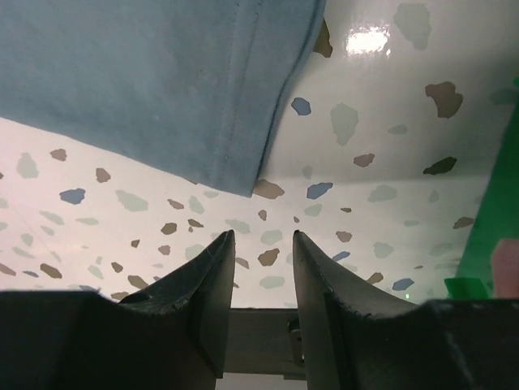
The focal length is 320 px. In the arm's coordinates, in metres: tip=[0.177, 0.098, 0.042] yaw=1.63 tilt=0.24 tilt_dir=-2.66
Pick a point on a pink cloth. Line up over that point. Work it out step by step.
Pink cloth: at (505, 256)
Where the gripper would land: (270, 191)
Offset right in the picture ≈ 0.071 m
Offset up in the picture ≈ 0.040 m (measured in the arm's xy plane; from this camera angle, the point appears below the landing spot)
Picture right, in the arm's axes = (cos(yaw), sin(yaw)) = (cos(1.63), sin(1.63)) = (-0.059, 0.998)
Picture up, in the arm's axes = (-sin(yaw), cos(yaw)) = (-0.998, -0.059)
Move = offset right · picture right + offset up · picture up = 0.071 · (-0.059, 0.998) + 0.040 · (-0.998, -0.059) = (-0.044, 0.068) m
Target = tip + move = (0.177, 0.098) + (-0.044, 0.068) = (0.133, 0.166) m
Distance to move = √((-0.044)² + 0.068²) = 0.081 m
Lined up before the move (within 0.02 m)? 0.081 ≥ 0.02, so no
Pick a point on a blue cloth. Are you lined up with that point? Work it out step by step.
Blue cloth: at (175, 85)
Where the gripper would land: (270, 191)
Offset right in the picture ≈ -0.044 m
Offset up in the picture ≈ 0.059 m
Picture right, in the arm's axes = (cos(yaw), sin(yaw)) = (cos(1.63), sin(1.63)) = (-0.059, 0.998)
Picture up, in the arm's axes = (-sin(yaw), cos(yaw)) = (-0.998, -0.059)
Move = offset right · picture right + offset up · picture up = -0.044 · (-0.059, 0.998) + 0.059 · (-0.998, -0.059) = (-0.056, -0.047) m
Target = tip + move = (0.177, 0.098) + (-0.056, -0.047) = (0.121, 0.051) m
Distance to move = √((-0.056)² + (-0.047)²) = 0.073 m
Lined up (within 0.02 m)? 0.073 ≥ 0.02, so no
